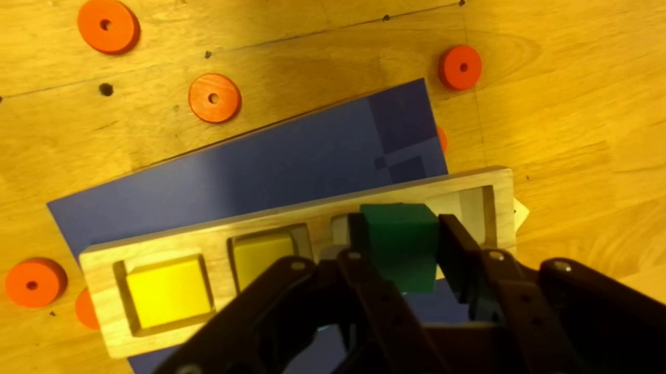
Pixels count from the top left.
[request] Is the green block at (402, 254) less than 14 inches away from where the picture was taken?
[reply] Yep.
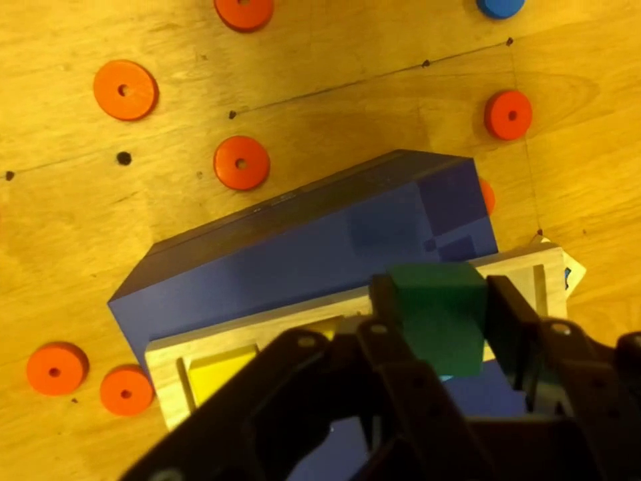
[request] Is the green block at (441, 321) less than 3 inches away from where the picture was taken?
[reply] Nope.
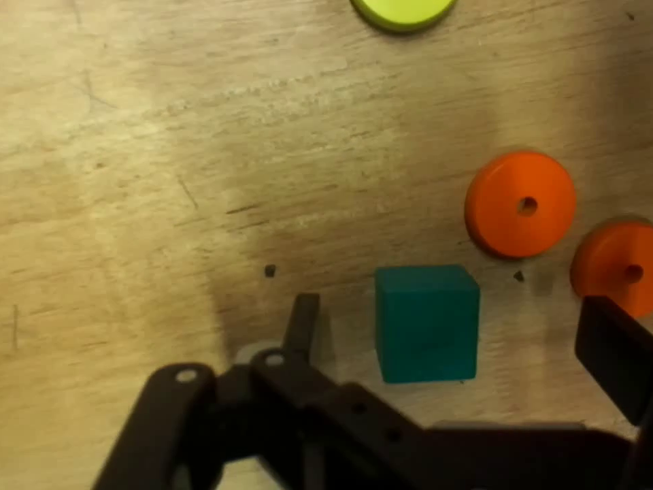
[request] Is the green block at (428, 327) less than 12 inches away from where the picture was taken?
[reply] Yep.
